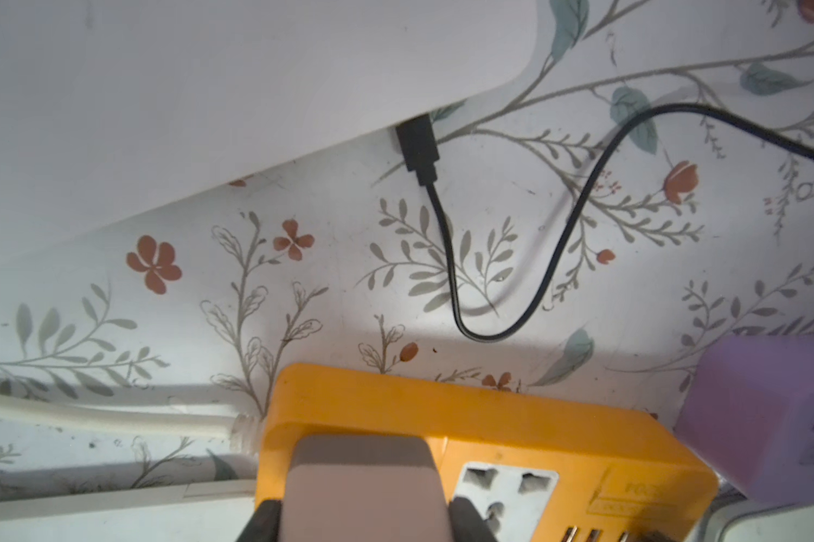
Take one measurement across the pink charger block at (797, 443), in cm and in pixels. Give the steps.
Real size ~ 5.5 cm
Edges: (796, 336), (799, 503)
Size in pixels = sqrt((799 - 796)**2 + (503 - 336)**2) = 167 px
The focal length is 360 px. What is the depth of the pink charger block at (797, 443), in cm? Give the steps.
Depth = focal length * real size / size in pixels = 360 * 5.5 / 167 = 11.9 cm
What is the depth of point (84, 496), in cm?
14.1
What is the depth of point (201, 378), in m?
0.127
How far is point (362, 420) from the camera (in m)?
0.104
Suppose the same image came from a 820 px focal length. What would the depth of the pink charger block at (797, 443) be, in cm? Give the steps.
Depth = focal length * real size / size in pixels = 820 * 5.5 / 167 = 27.0 cm
